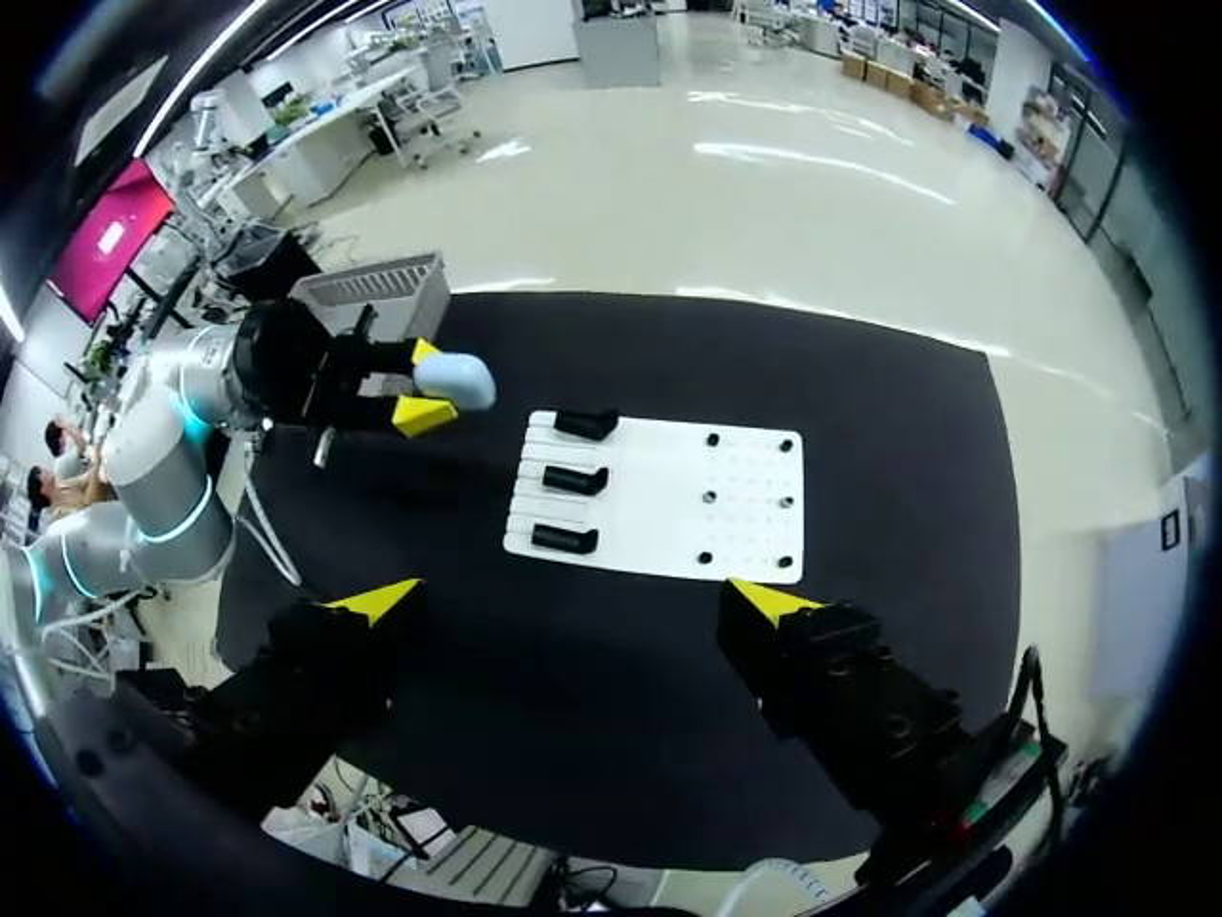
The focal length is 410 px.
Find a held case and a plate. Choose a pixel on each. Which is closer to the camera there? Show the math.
Held case: pixel (455, 383), depth ≈ 23.5 cm
Plate: pixel (650, 480), depth ≈ 39.5 cm
Compare the depths: 23.5 < 39.5
Answer: held case
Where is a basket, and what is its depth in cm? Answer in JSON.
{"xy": [373, 295], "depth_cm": 56.6}
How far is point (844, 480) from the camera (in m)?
0.364
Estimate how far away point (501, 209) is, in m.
1.890
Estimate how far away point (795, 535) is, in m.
0.350
